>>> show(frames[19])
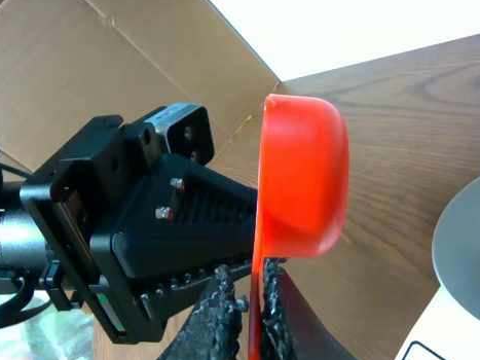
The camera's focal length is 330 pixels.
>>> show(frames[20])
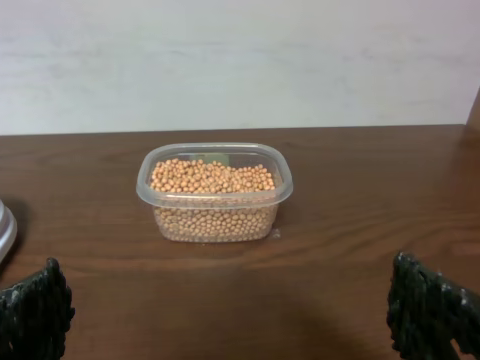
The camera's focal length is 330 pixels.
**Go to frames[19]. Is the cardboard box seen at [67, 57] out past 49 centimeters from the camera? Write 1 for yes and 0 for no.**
1

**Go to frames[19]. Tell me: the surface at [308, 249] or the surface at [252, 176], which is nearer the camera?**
surface at [308, 249]

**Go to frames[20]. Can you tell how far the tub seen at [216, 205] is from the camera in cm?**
30.4

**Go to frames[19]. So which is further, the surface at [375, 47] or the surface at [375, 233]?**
surface at [375, 47]

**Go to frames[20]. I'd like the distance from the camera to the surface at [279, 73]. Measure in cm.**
57.9

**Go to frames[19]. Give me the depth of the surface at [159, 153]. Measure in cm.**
17.1

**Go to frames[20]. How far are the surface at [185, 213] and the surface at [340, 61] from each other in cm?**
42.7

